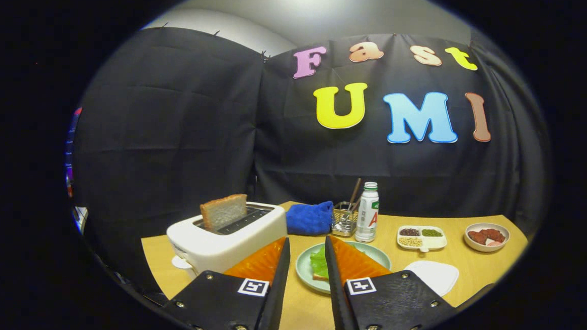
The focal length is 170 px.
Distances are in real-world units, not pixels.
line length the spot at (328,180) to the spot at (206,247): 74 centimetres
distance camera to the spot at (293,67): 100 centimetres
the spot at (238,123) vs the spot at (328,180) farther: the spot at (238,123)
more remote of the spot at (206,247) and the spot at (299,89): the spot at (299,89)
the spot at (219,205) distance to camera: 23 centimetres
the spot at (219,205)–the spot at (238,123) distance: 91 centimetres
